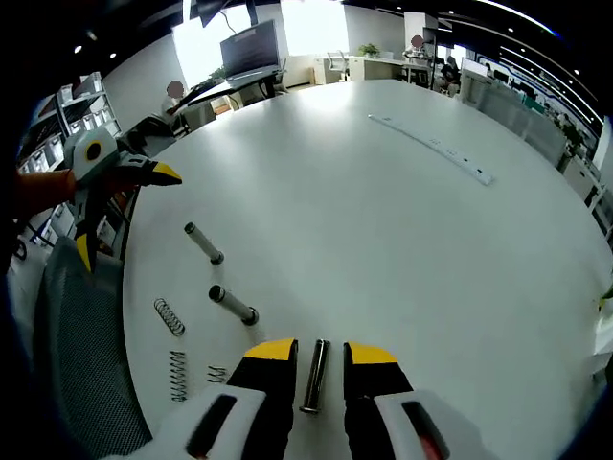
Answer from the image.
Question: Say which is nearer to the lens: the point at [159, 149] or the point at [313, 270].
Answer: The point at [313, 270], I think.

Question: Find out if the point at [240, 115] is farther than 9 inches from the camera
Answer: yes

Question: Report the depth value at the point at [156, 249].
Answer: Looks like 8.9 inches.

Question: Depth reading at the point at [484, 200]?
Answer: 8.4 inches or so.

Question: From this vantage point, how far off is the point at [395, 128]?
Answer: The depth is 13.5 inches.

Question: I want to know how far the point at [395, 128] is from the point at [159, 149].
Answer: ~46.5 inches

